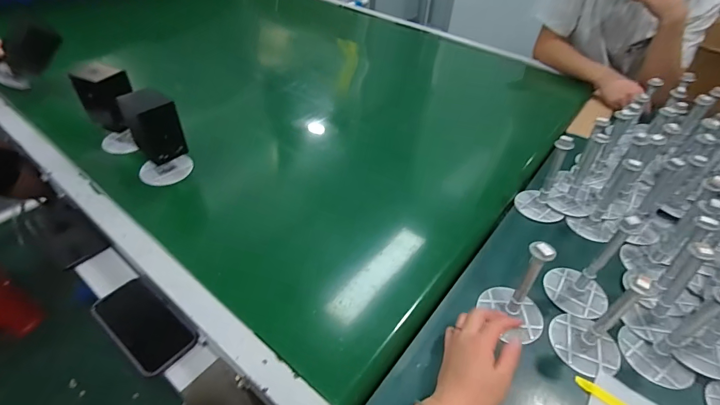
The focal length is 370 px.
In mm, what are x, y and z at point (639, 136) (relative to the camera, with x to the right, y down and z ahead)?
(487, -115, 640)

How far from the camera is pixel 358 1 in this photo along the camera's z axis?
259.7 cm

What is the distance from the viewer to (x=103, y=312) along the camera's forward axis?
57.1cm

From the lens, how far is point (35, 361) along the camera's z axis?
119.6cm

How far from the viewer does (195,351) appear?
1.717 feet

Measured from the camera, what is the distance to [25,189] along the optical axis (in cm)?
105.9

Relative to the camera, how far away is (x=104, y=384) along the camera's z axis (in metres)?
1.118

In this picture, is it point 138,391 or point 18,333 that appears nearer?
point 138,391

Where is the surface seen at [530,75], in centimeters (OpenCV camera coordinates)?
(62.1, -46.1, 133.8)

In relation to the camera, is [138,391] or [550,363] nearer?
[550,363]

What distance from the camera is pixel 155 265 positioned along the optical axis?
1.821 feet

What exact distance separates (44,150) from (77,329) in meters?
0.869

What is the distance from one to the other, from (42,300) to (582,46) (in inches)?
79.52

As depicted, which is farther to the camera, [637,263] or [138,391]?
[138,391]

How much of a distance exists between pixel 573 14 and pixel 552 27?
0.069 meters

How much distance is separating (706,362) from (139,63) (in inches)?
86.76

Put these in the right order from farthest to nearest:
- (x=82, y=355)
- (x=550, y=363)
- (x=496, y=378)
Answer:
(x=82, y=355) → (x=550, y=363) → (x=496, y=378)

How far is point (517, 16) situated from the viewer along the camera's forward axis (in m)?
2.302

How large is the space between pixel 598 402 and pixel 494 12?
2488 millimetres

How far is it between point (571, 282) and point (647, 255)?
176 millimetres

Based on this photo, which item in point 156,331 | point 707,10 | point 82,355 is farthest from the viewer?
point 82,355

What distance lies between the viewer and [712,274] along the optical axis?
0.625 metres

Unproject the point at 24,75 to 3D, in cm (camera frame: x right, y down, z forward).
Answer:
(-79.0, -30.0, 86.6)
